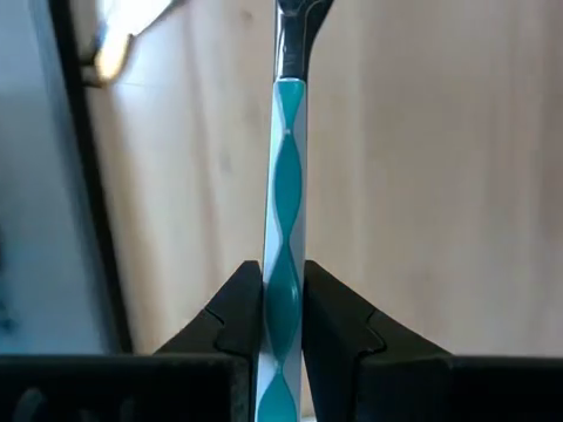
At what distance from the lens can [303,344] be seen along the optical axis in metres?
0.091

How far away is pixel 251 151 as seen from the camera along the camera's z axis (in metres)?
0.199

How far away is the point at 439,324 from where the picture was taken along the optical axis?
17.5 centimetres

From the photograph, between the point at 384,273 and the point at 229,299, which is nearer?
the point at 229,299

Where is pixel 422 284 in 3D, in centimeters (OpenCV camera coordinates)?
(6.2, 3.3, 17.4)

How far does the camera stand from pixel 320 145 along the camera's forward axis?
0.591 ft

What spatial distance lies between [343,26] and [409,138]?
0.055 m

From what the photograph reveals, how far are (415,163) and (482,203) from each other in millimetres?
29

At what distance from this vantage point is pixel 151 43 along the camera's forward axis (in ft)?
0.696

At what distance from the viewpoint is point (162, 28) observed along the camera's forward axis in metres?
0.206

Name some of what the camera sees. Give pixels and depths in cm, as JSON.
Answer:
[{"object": "blue twisted handle", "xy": [282, 292], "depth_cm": 8.6}]

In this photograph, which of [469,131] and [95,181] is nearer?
[469,131]

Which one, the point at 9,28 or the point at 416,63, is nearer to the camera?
the point at 416,63

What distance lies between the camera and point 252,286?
0.086 meters

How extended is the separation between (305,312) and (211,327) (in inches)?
1.14

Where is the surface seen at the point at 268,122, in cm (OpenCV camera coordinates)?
(-0.7, -4.4, 19.0)

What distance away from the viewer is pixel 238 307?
0.243ft

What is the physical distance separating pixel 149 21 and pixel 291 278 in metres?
0.188
